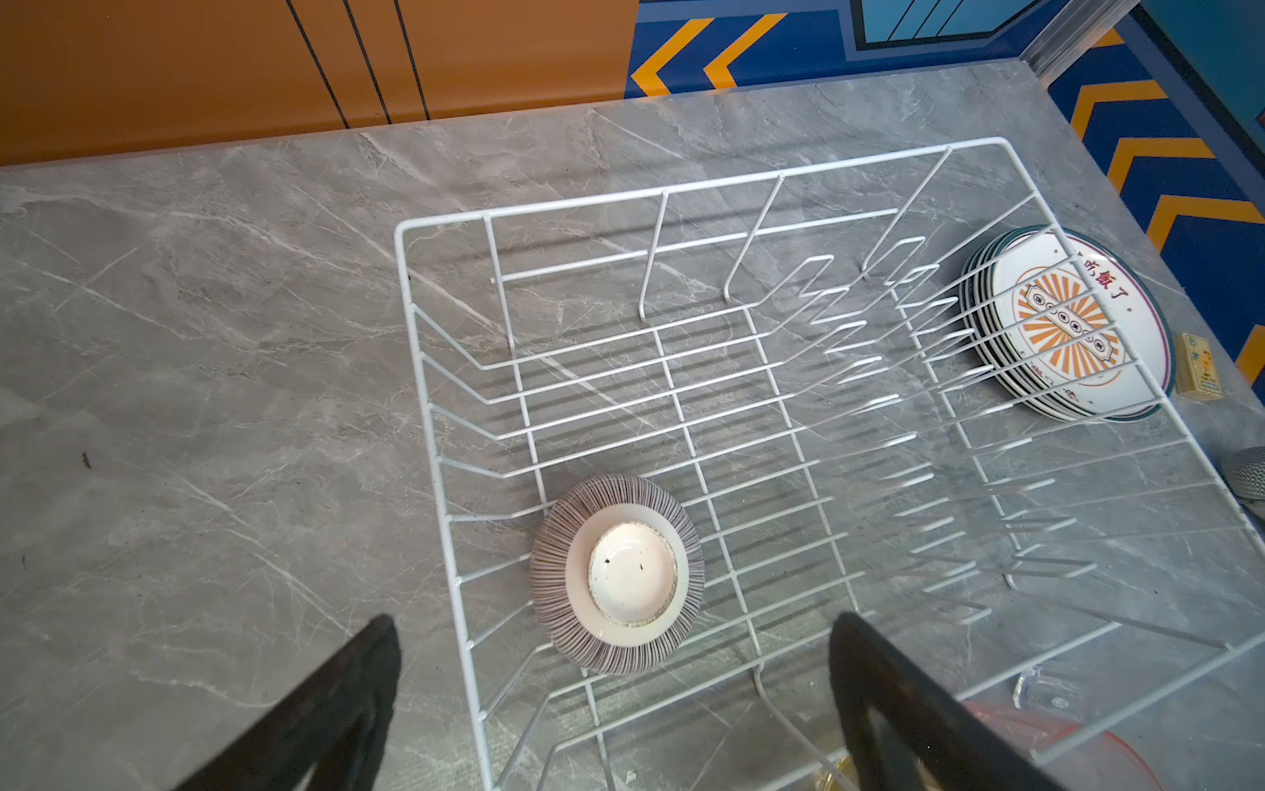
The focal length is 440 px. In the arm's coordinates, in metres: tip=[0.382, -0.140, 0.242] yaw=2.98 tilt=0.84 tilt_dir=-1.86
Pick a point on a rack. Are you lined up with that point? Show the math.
Rack: pixel (718, 336)
Spot straight below the gripper: (571, 599)
Error right in the image ≈ 0.125 m
Error up in the image ≈ 0.188 m
Image right, in the arm's axes = (cos(yaw), sin(yaw)) = (cos(2.98), sin(2.98)) = (-0.987, 0.161)
Image up, in the arm's axes = (-sin(yaw), cos(yaw)) = (-0.161, -0.987)
Move = error right × image right + error up × image up = 0.125 × (-0.987, 0.161) + 0.188 × (-0.161, -0.987) = (-0.154, -0.165) m
Goal = tip + move = (0.382, -0.140) + (-0.154, -0.165) = (0.228, -0.305) m
Length of the move = √((-0.154)² + (-0.165)²) = 0.226 m
Lined up (within 0.02 m)? 0.226 ≥ 0.02, so no
